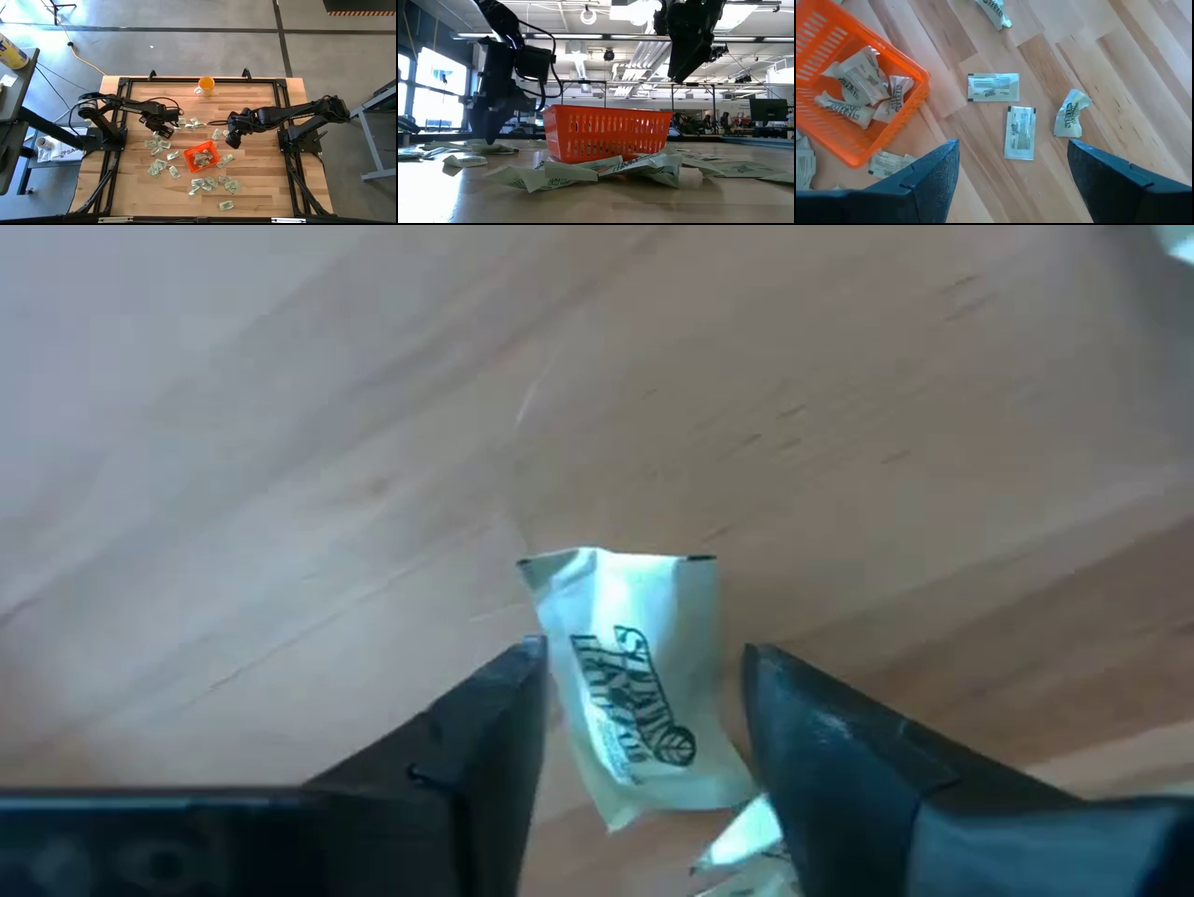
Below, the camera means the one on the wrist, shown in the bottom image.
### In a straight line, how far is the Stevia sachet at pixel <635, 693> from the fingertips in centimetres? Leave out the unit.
1.1

